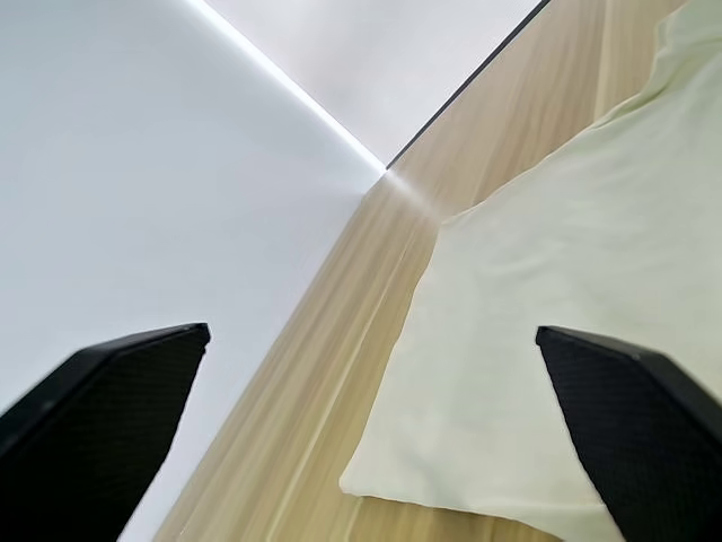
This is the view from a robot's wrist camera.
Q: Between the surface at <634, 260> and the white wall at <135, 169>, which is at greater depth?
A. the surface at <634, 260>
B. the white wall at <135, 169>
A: B. the white wall at <135, 169>
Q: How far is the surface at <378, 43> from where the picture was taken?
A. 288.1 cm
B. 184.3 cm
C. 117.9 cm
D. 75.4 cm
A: D. 75.4 cm
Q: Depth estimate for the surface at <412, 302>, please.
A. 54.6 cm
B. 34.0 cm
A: B. 34.0 cm
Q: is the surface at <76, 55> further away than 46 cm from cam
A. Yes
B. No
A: A. Yes
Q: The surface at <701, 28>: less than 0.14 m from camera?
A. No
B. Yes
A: A. No
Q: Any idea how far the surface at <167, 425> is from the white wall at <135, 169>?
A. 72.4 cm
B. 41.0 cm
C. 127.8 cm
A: A. 72.4 cm
